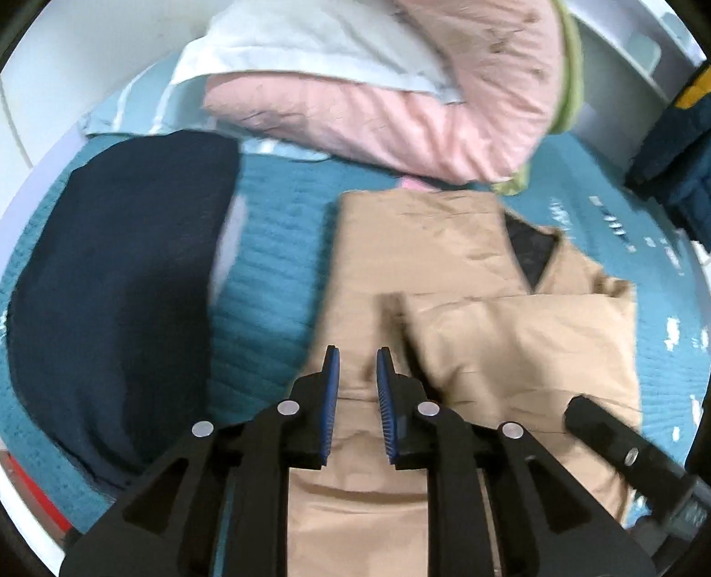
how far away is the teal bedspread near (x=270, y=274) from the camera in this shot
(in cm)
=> 26.1cm
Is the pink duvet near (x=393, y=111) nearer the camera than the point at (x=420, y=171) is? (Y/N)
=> Y
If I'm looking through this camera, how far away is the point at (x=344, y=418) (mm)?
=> 183mm
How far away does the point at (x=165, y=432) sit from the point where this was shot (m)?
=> 0.121m
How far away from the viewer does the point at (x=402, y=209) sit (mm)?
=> 277mm
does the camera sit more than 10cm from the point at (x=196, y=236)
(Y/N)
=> Y
